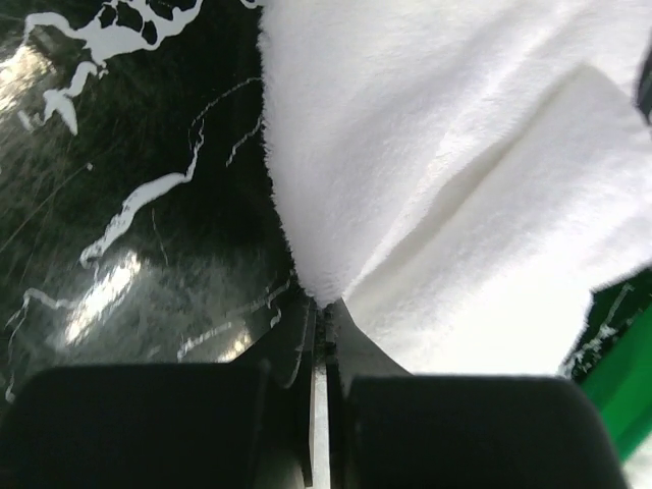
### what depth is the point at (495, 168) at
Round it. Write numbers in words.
seven inches

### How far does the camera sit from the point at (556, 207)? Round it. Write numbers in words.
eight inches

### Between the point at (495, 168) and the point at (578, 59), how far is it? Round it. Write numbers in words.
three inches

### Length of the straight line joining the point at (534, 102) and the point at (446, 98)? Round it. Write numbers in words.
two inches

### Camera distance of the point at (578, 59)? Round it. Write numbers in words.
seven inches

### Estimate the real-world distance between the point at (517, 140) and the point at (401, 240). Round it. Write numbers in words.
three inches

